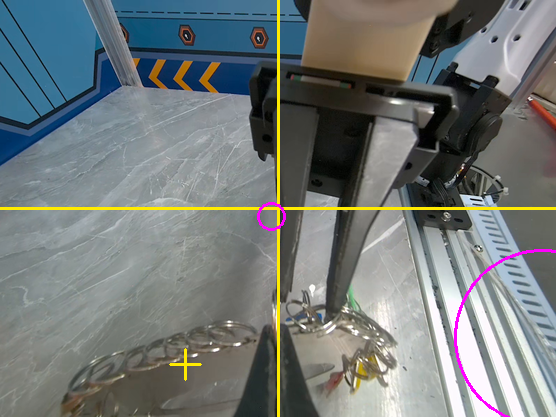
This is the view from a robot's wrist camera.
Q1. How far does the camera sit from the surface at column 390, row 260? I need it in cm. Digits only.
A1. 29.5

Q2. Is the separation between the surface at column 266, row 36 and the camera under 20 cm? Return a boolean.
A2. false

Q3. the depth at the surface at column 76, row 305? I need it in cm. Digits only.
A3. 25.9

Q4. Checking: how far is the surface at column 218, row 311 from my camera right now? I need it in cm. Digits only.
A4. 25.5

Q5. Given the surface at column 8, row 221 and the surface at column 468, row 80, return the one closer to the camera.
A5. surface at column 468, row 80

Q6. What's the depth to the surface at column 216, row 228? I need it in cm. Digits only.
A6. 32.6

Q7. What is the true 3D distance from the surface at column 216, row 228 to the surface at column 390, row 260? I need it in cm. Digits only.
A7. 23.1

